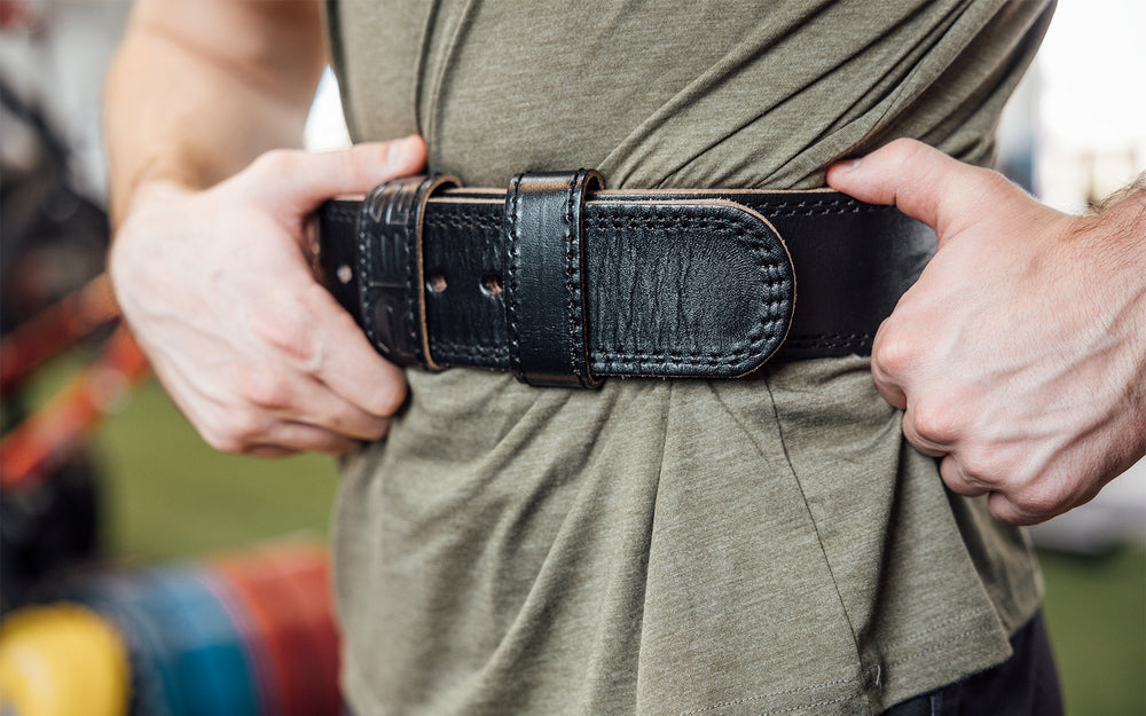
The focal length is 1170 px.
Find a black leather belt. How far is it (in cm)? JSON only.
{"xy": [615, 275], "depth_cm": 54.8}
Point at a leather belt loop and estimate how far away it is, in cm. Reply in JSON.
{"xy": [549, 277], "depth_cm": 54.9}
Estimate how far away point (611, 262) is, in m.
0.548
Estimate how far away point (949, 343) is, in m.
0.523
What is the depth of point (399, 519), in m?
0.645
